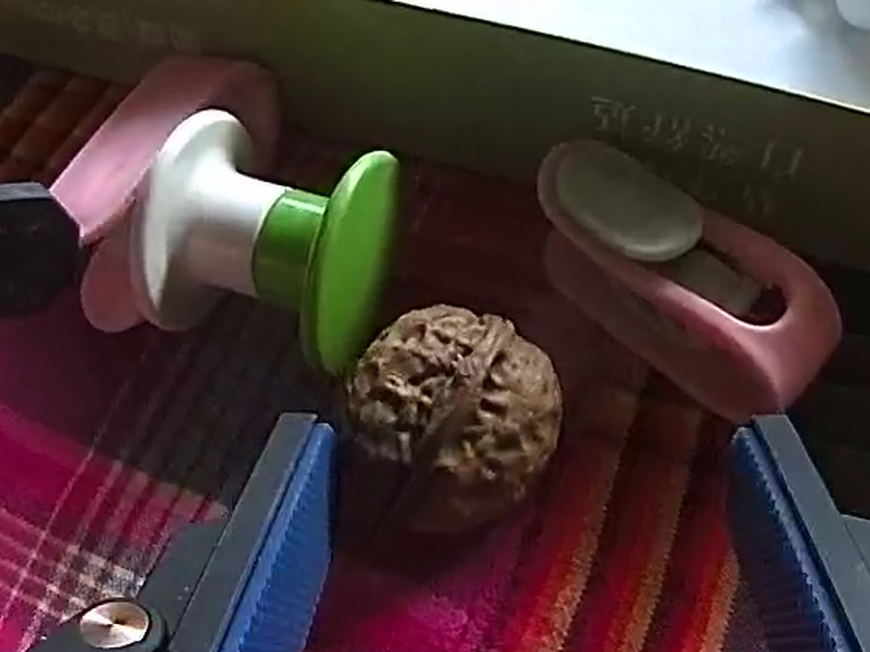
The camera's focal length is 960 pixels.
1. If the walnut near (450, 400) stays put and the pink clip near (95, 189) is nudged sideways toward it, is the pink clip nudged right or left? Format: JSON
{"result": "right"}
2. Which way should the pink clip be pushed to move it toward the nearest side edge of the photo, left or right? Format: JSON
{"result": "left"}
